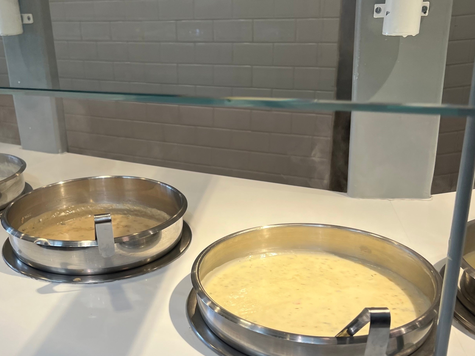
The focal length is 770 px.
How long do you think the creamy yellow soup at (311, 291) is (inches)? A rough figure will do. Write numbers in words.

thirteen inches

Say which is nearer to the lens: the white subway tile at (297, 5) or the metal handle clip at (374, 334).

the metal handle clip

